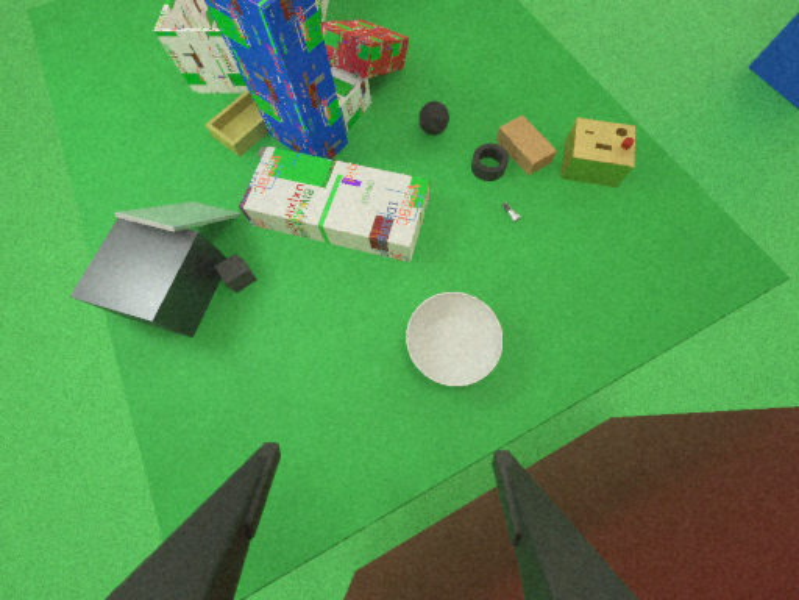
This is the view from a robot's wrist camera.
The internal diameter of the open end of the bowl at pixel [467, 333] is 0.100 meters.
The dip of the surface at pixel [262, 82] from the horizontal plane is 90°.
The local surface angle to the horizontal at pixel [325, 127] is 90°.
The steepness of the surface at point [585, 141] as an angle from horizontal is 1°.
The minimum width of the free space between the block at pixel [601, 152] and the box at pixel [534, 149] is 0.015 meters.
